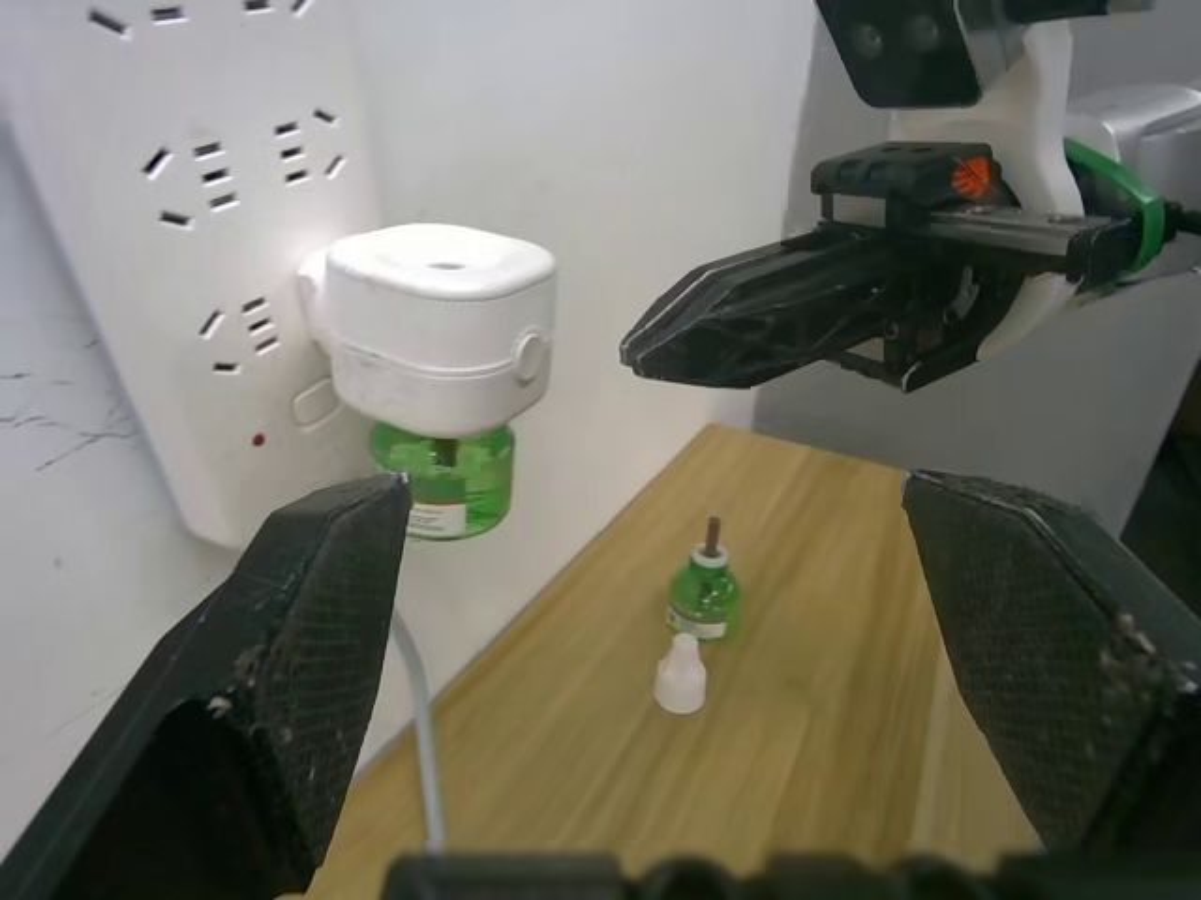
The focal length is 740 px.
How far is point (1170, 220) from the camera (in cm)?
19.3
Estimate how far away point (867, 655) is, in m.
0.442
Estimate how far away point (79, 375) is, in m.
0.188
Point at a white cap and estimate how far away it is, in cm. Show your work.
Position in the image: (682, 679)
Edges: (681, 634), (681, 713)
Apparent span = 713 - 634 = 79 px
Actual span ≈ 4.3 cm
Distance = focal length × actual span / apparent span = 740 × 4.3 / 79 = 40.3 cm
